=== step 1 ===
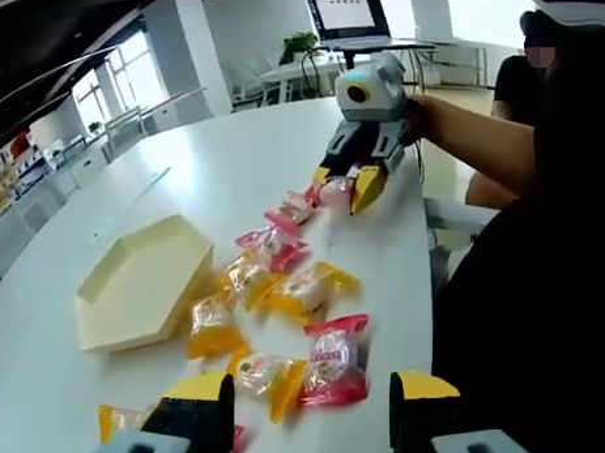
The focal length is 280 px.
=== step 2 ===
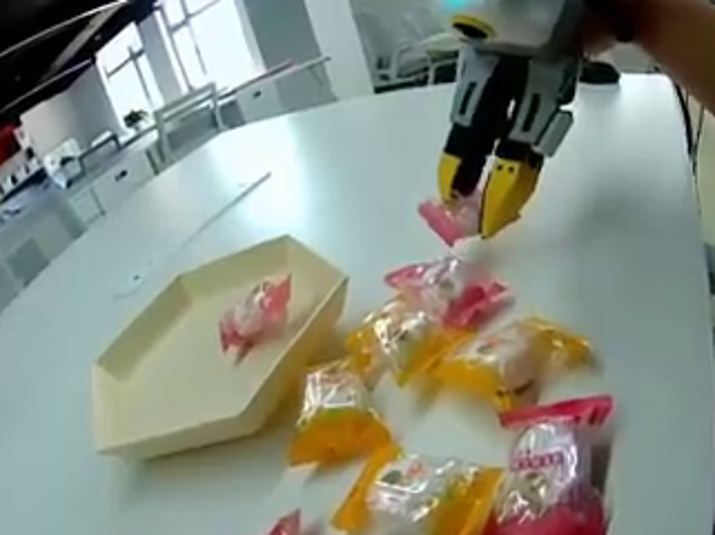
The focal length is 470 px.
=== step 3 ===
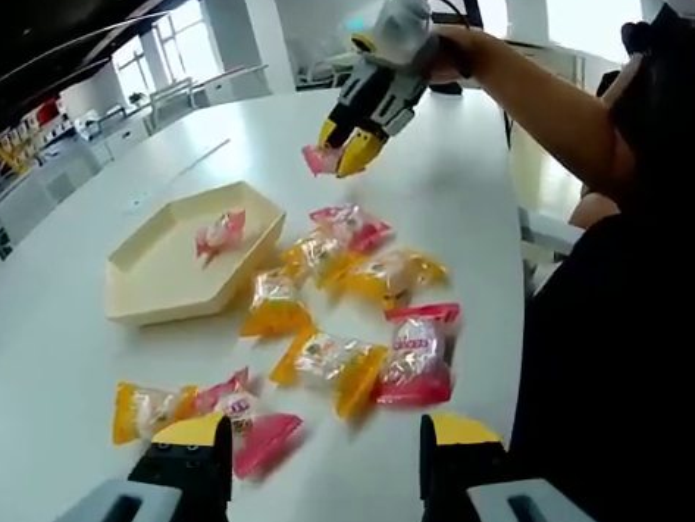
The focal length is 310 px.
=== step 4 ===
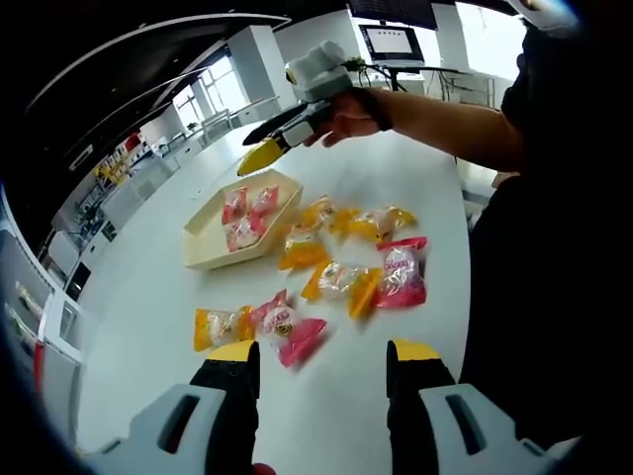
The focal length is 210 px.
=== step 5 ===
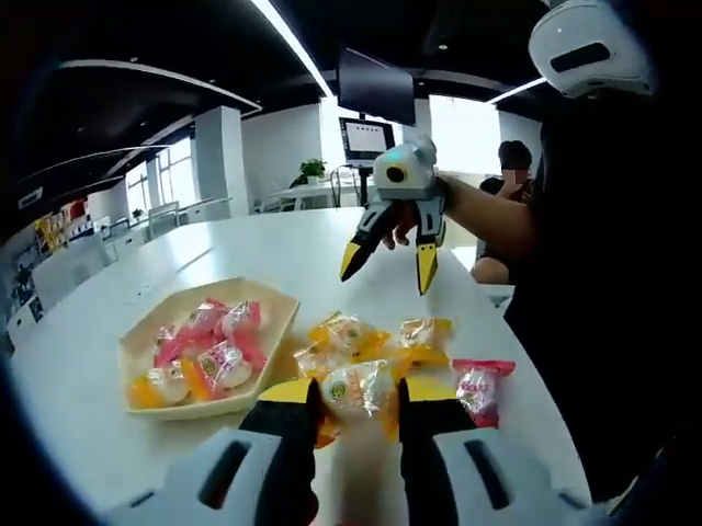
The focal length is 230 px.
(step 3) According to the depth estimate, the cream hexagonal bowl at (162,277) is 0.28m from the camera.
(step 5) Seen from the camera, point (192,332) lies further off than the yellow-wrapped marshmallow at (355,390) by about 0.09m.
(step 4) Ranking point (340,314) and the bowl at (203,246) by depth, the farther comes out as the bowl at (203,246).
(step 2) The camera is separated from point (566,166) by 0.42m.
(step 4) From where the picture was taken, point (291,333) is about 0.15m away.
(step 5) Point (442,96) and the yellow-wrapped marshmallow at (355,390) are 4.86m apart.
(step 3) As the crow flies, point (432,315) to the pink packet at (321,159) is 0.19m.
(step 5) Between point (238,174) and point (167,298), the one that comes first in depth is point (167,298).
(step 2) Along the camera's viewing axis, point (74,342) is 0.48m out.
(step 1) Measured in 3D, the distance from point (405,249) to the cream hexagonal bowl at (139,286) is 0.31m.
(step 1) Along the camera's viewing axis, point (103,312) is 0.26m out.
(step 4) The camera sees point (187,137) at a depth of 2.69m.
